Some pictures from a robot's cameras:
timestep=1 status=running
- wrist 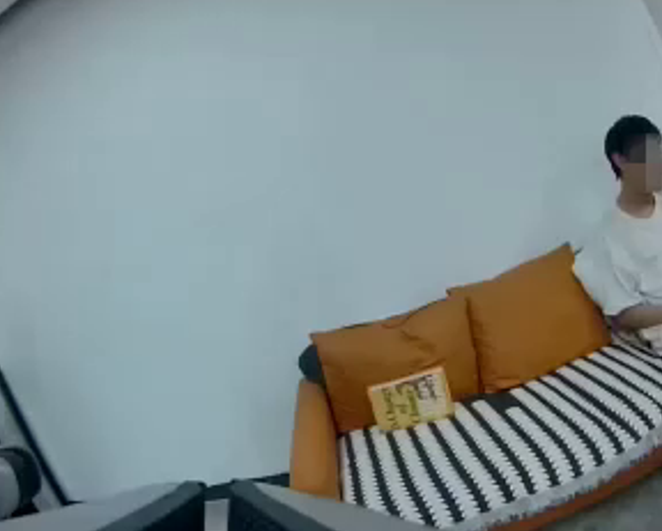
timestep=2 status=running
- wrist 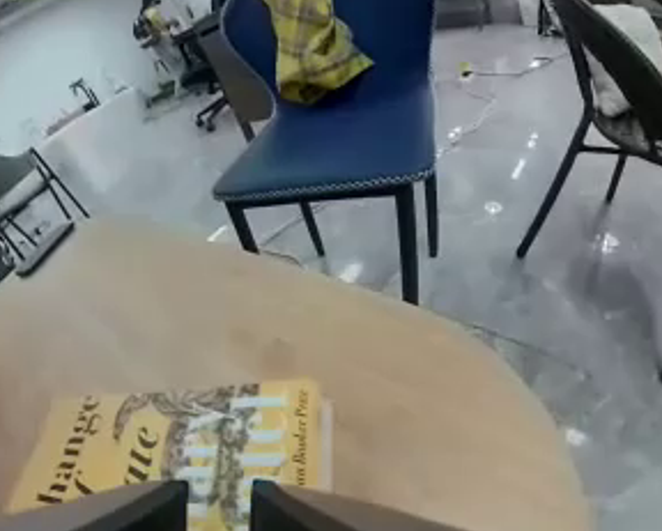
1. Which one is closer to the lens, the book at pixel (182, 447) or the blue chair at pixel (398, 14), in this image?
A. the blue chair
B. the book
B
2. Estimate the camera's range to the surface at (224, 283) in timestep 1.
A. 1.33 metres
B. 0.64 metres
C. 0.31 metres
A
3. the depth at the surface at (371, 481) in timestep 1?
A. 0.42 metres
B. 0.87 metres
B
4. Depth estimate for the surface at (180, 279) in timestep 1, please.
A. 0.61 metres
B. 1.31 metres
B
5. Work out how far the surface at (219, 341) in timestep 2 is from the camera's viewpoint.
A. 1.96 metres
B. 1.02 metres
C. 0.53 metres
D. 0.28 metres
D
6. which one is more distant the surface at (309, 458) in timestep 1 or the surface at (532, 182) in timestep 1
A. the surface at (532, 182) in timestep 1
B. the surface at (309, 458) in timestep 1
A
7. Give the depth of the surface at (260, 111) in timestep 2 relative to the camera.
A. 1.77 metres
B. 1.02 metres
A
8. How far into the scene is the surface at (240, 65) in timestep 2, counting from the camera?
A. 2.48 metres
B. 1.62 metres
B
